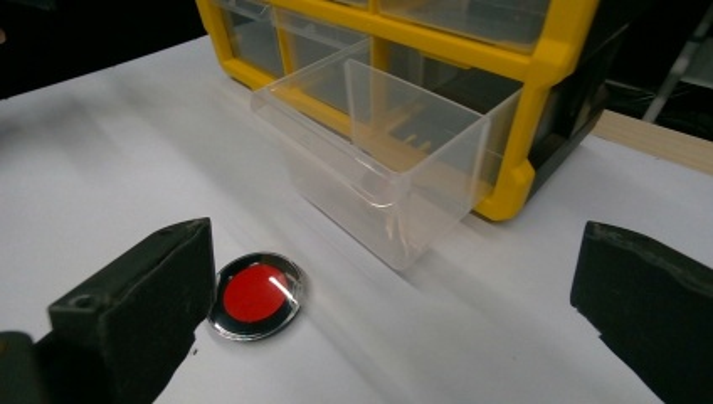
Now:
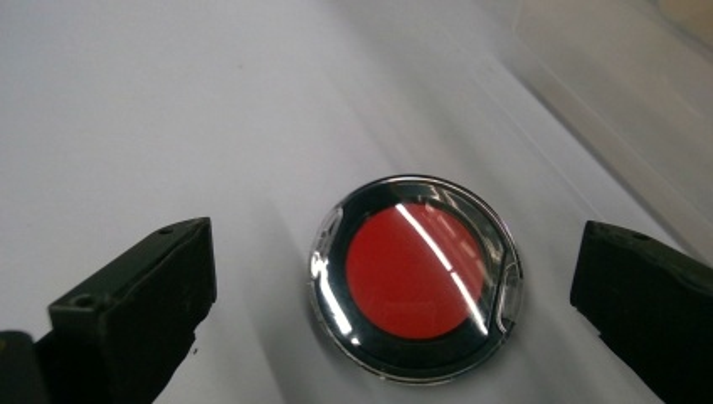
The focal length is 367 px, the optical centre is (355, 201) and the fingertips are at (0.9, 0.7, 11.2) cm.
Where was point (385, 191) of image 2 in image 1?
[239, 263]
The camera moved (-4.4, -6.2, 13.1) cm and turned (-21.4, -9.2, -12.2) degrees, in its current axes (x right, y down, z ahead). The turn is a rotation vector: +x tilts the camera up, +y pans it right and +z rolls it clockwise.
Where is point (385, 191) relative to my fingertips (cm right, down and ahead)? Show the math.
In image 1: (239, 263)
Lens distortion: small
Corrected for the turn = (239, 263) rotated by (21.4, 9.2, 12.2) degrees = (304, 106)
Shift in y = 106 - 191 = -85 px
Pixels from centre = 106 - 201 = -95 px
Depth = (focal length * move down - pixels from centre * move ahead) / shift = (367 * (-6.2) - (-95) * 13.1) / (-85) = (-2275.4 - (-1244.5)) / (-85) = -1030.9 / (-85) = 12.1 cm
Right of the camera = (x - centre x) * depth / focal length = (385 - 355) * 12.1 / 367 = 1.0 cm
Down from the camera = (y - centre y) * depth / focal length = (191 - 201) * 12.1 / 367 = -0.3 cm
Offset = (right, down, depth) - fingertips = (1.0, -0.3, 12.1) - (0.9, 0.7, 11.2) = (0.1, -1.0, 0.9) cm
Between the fingers? maybe
